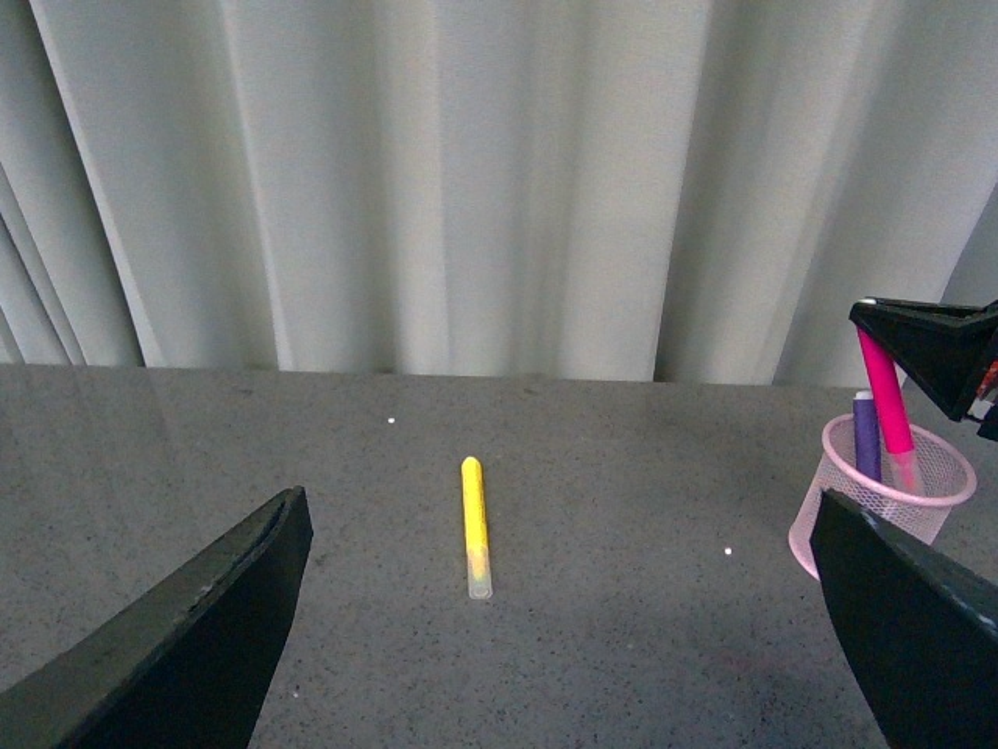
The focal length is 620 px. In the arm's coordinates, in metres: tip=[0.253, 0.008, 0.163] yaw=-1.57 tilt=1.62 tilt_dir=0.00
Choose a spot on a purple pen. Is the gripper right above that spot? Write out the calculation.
Purple pen: at (869, 439)
Where the gripper would land: below the picture
Error right in the picture ≈ 0.244 m
Error up in the picture ≈ 0.267 m
Picture right, in the arm's axes = (cos(yaw), sin(yaw)) = (cos(-1.57), sin(-1.57)) = (0.001, -1.000)
Picture up, in the arm's axes = (-sin(yaw), cos(yaw)) = (1.000, 0.001)
Move = error right · picture right + error up · picture up = 0.244 · (0.001, -1.000) + 0.267 · (1.000, 0.001) = (0.267, -0.244) m
Target = tip + move = (0.253, 0.008) + (0.267, -0.244) = (0.520, -0.236) m
Distance to move = √(0.267² + (-0.244)²) = 0.362 m
Lined up (within 0.02 m)? 0.362 ≥ 0.02, so no
